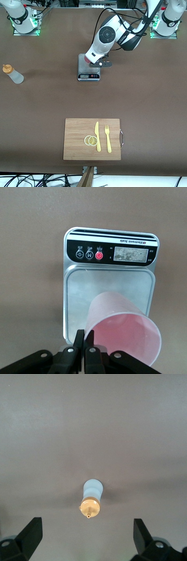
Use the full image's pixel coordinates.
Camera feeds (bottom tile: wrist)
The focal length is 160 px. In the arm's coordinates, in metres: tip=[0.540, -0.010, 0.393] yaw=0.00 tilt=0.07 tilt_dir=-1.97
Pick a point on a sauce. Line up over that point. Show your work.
Sauce: pixel (91, 501)
Where the gripper would land: (98, 461)
Gap right in the image ≈ -0.016 m
Gap up in the image ≈ -0.082 m
Image right, in the arm's axes = (cos(yaw), sin(yaw)) = (cos(0.00), sin(0.00)) = (1.000, 0.000)
Image up, in the arm's axes = (-sin(yaw), cos(yaw)) = (0.000, 1.000)
Move = gap right × image right + gap up × image up = -0.016 × (1.000, 0.000) + (-0.082) × (0.000, 1.000) = (-0.016, -0.082) m
New position = tip + move = (0.540, -0.010) + (-0.016, -0.082) = (0.524, -0.092) m
Distance to move = √((-0.016)² + (-0.082)²) = 0.084 m
Lined up before moving (within 0.02 m)? 0.084 ≥ 0.02, so no
